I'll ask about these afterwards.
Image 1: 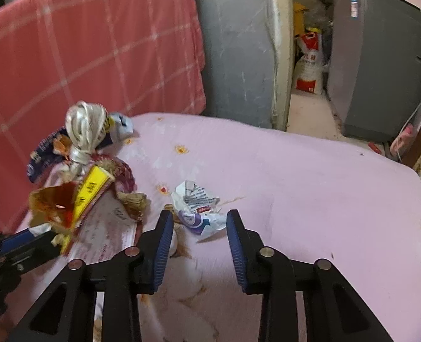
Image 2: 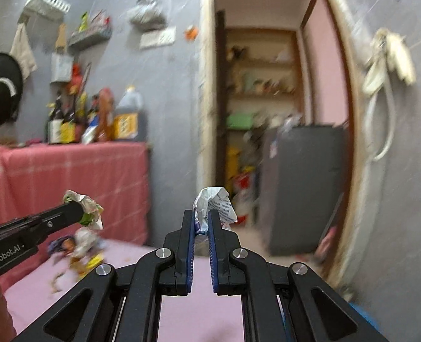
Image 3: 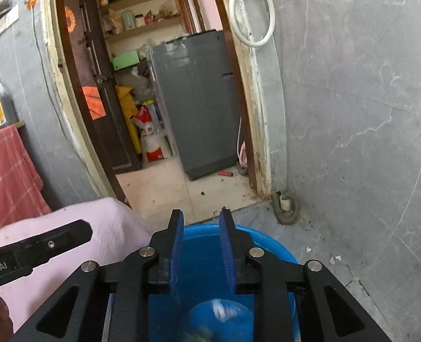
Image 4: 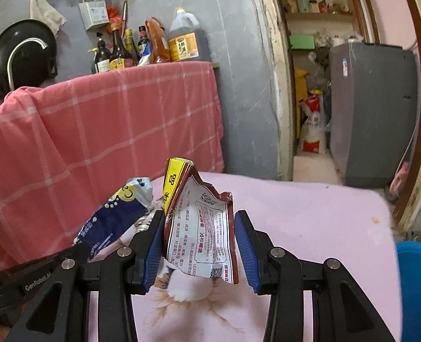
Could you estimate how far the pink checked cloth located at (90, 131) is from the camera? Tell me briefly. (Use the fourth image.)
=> Approximately 270 millimeters.
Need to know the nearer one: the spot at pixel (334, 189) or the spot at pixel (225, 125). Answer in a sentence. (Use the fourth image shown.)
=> That would be the spot at pixel (334, 189).
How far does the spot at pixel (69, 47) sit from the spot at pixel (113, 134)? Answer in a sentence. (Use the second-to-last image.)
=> It's about 909 millimeters.
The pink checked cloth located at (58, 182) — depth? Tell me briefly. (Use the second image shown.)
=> Close to 328 millimeters.
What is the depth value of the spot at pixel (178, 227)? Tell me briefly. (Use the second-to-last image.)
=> 96 millimeters, roughly.
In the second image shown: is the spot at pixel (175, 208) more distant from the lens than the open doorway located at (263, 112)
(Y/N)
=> N
